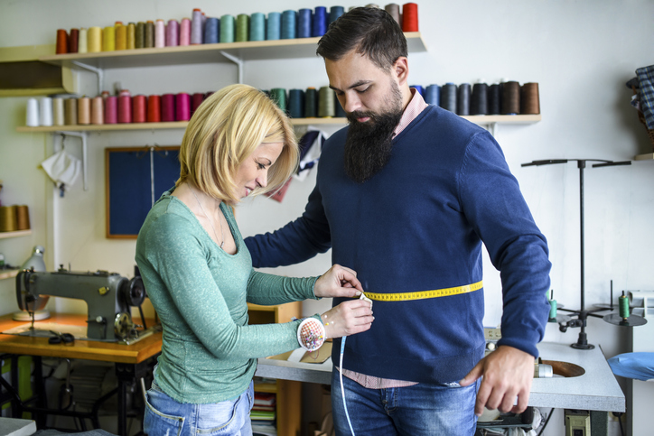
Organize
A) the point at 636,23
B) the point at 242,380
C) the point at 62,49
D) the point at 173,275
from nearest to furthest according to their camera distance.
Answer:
the point at 173,275
the point at 242,380
the point at 636,23
the point at 62,49

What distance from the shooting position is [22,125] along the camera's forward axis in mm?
3627

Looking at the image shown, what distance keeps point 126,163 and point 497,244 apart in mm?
2962

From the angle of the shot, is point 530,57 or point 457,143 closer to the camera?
point 457,143

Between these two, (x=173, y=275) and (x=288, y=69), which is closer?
(x=173, y=275)

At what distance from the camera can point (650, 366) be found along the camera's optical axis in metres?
2.29

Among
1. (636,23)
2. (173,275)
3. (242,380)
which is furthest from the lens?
(636,23)

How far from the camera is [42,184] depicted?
11.8 ft

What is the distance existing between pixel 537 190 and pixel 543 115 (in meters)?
0.43

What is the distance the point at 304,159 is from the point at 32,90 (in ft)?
6.73

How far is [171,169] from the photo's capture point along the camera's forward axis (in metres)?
3.38

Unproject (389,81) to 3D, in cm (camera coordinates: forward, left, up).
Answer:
(141, -18, 39)

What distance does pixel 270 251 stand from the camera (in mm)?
1783

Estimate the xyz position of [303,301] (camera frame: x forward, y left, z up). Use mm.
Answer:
(3199, 156, -546)

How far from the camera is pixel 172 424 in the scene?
1295 millimetres

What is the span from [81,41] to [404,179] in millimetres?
2770

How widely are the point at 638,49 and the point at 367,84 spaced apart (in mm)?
2164

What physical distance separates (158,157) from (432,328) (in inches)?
104

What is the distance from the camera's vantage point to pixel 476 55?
290 cm

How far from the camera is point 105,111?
320 cm

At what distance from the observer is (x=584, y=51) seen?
2775 millimetres

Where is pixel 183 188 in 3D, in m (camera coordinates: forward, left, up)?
(1.33, 0.39, 0.08)

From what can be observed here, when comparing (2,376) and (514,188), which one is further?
(2,376)
